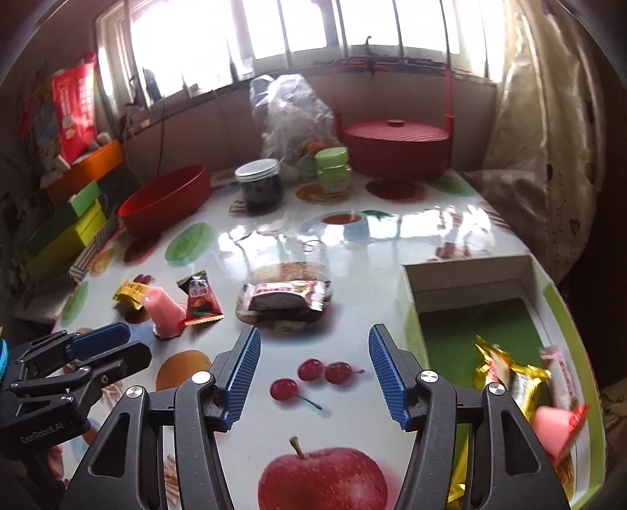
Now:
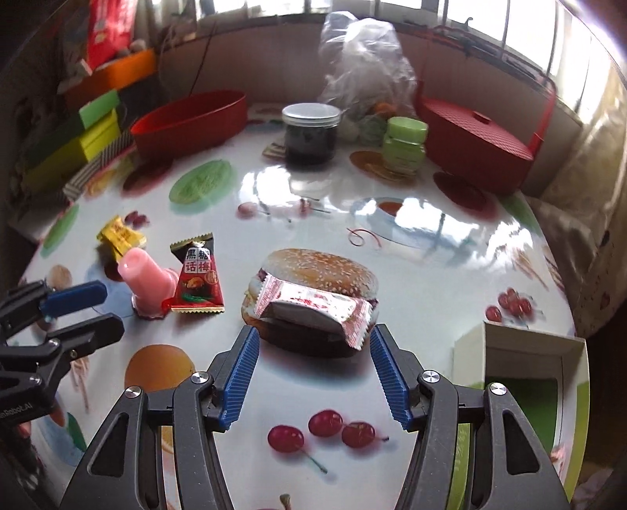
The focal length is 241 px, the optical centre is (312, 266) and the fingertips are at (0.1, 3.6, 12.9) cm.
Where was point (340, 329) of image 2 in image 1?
[304, 301]
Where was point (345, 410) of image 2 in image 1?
[323, 356]
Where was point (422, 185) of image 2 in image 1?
[355, 196]
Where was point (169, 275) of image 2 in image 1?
[179, 306]
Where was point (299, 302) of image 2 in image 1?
[270, 291]
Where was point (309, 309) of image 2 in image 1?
[278, 294]
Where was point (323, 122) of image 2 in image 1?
[267, 173]
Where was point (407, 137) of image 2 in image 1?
[333, 163]
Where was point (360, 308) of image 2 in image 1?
[314, 285]
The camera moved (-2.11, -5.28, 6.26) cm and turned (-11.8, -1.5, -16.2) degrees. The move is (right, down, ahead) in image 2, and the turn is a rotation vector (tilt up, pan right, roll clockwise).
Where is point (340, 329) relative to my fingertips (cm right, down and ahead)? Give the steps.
Same point in image 1: (304, 301)
Lens distortion: small
With the camera's turn undone = (304, 301) rotated by (11.8, 1.5, 16.2) degrees = (308, 249)
Disparity in y = 249 - 329 = -80 px
Pixels from centre = 249 - 266 = -17 px
Depth = (focal length × move down - pixels from centre × move ahead) / disparity = (241 × (-5.28) - (-17) × 6.26) / (-80) = (-1272.48 - (-106.42)) / (-80) = -1166.06 / (-80) = 14.6 cm
Right of the camera = (x - centre x) × depth / focal length = (340 - 312) × 14.6 / 241 = 1.7 cm
Down from the camera = (y - centre y) × depth / focal length = (329 - 266) × 14.6 / 241 = 3.8 cm
From the fingertips = (right, down, depth) - fingertips = (1.7, 3.8, 14.6) - (0.1, 3.6, 12.9) = (1.6, 0.2, 1.7) cm
Between the fingers? maybe
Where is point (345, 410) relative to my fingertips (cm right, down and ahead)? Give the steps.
Same point in image 1: (323, 356)
Lens distortion: too large to triangulate
Estimated depth ≈ 12.5 cm
Right of the camera ≈ 2.0 cm
Down from the camera ≈ 8.6 cm
From the fingertips = (right, down, depth) - fingertips = (2.0, 8.6, 12.5) - (0.1, 3.6, 12.9) = (1.9, 5.0, -0.4) cm
Between the fingers? no
